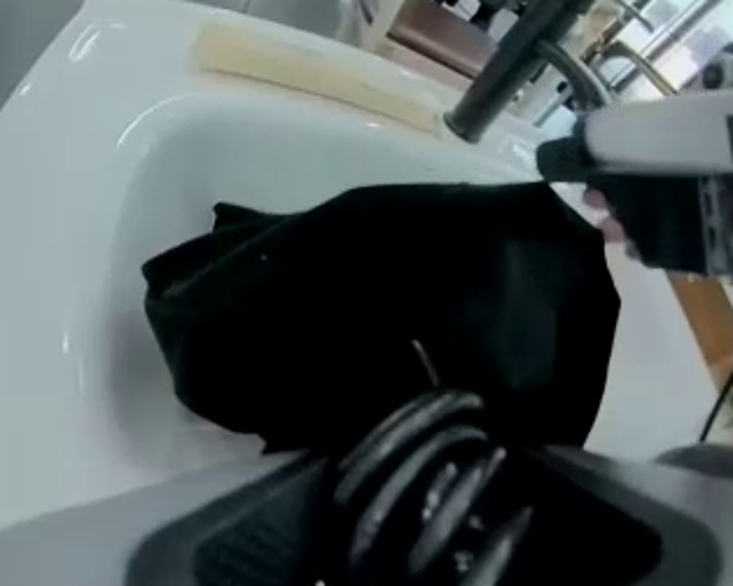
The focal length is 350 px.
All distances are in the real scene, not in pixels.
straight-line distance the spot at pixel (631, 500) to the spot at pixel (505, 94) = 34 cm
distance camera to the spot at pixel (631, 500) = 6 cm
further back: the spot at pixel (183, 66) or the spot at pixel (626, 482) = the spot at pixel (183, 66)
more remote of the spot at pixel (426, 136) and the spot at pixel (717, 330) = the spot at pixel (717, 330)
